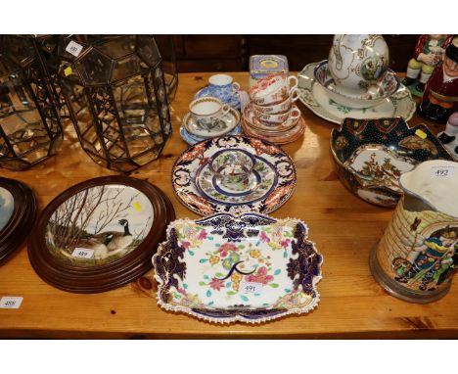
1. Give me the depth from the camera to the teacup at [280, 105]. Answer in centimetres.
131
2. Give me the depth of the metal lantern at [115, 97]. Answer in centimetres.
133
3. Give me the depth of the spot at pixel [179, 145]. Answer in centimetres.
136
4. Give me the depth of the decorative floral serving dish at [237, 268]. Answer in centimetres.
112
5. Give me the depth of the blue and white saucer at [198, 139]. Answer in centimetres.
133
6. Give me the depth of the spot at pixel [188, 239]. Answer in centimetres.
113
